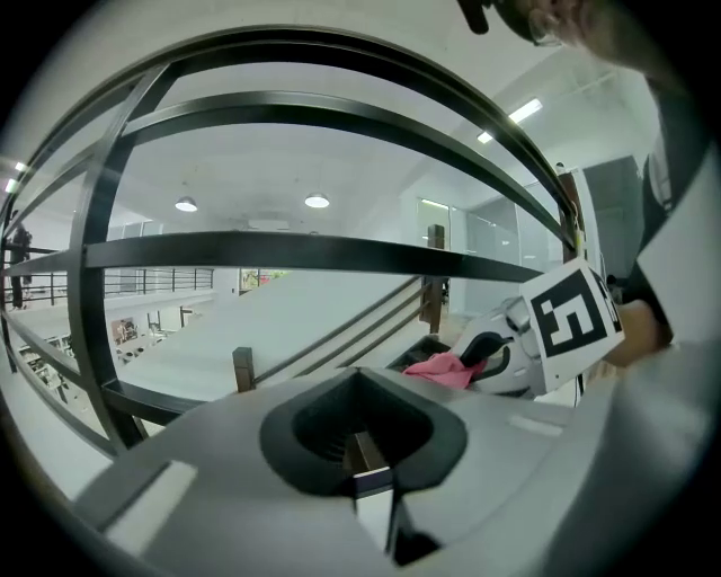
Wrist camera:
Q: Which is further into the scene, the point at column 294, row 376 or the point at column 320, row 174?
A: The point at column 320, row 174.
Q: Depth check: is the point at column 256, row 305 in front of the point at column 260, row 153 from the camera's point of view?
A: Yep.
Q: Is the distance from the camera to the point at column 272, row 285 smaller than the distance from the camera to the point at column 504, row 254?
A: Yep.
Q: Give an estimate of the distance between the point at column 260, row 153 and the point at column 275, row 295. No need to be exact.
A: 3.4 m.
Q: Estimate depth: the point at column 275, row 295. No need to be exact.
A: 1.3 m.
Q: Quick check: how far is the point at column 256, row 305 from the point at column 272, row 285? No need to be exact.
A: 0.2 m.
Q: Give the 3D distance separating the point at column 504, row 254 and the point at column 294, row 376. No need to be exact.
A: 3.5 m.
